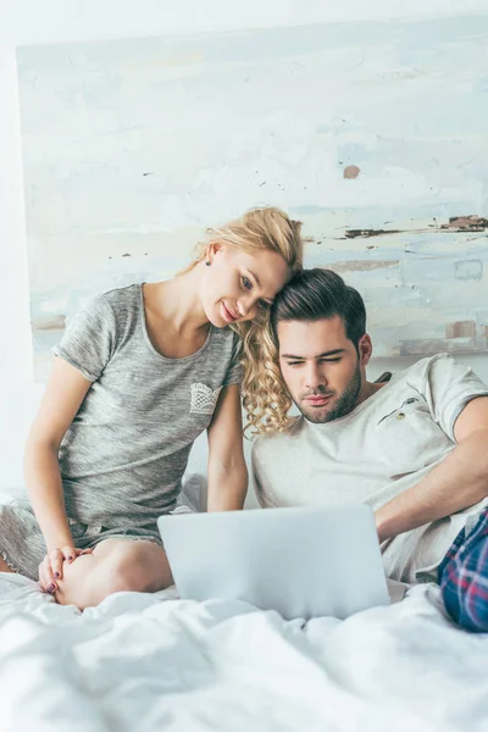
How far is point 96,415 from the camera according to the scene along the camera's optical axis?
5.42 ft

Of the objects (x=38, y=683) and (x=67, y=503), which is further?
(x=67, y=503)

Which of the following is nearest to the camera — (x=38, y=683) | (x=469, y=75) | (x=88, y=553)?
(x=38, y=683)

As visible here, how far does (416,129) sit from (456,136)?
0.10m

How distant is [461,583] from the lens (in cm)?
113

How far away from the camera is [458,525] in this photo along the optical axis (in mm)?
1423

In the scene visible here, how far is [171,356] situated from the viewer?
1.68 m

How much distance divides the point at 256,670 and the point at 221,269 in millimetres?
858

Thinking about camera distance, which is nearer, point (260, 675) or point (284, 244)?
point (260, 675)

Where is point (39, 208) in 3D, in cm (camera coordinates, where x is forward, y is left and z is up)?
(199, 50, 39)

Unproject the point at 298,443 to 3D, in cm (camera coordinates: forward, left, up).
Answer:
(168, -11, -16)

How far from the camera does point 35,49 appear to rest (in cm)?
196

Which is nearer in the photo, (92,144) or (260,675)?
(260,675)

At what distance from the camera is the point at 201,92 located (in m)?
1.95

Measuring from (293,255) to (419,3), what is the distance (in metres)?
0.79

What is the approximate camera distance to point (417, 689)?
0.88m

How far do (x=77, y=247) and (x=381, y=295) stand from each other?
75cm

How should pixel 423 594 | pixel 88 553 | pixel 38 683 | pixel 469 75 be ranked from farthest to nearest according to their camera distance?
pixel 469 75 → pixel 88 553 → pixel 423 594 → pixel 38 683

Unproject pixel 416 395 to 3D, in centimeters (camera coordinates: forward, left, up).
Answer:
(158, -34, -6)

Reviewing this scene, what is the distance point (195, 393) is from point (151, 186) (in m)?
0.59

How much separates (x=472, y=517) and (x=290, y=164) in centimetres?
97

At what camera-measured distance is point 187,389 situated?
1.68 m

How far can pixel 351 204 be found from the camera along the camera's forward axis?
194 centimetres
